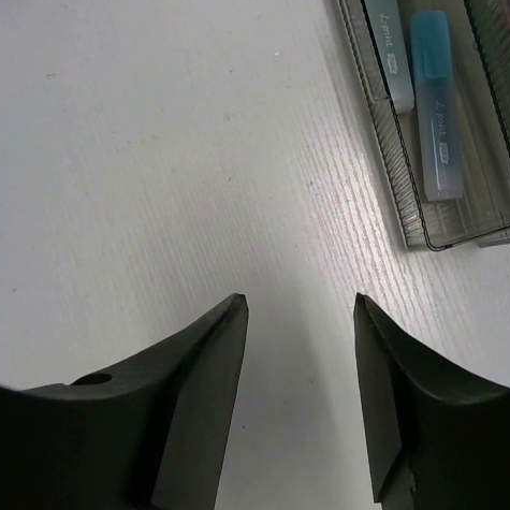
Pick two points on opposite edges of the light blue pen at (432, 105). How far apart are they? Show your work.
Real span ≈ 2.3 cm
Endpoints: (416, 107), (454, 104)
Apparent span = sqrt((454 - 416)^2 + (107 - 104)^2) = 38 px
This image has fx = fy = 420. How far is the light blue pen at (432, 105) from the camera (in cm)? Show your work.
Depth = focal length * real span / apparent span = 420 * 2.3 / 38 = 25.4 cm
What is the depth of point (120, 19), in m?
0.280
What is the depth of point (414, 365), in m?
0.086
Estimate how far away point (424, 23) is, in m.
0.259
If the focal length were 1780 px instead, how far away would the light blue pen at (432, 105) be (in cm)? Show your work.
Depth = focal length * real span / apparent span = 1780 * 2.3 / 38 = 107.7 cm
